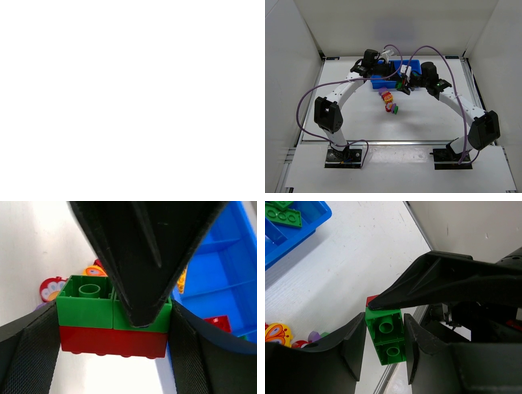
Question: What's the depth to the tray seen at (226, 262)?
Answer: 45.7 cm

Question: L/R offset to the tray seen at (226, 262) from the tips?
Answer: 21.4 cm right

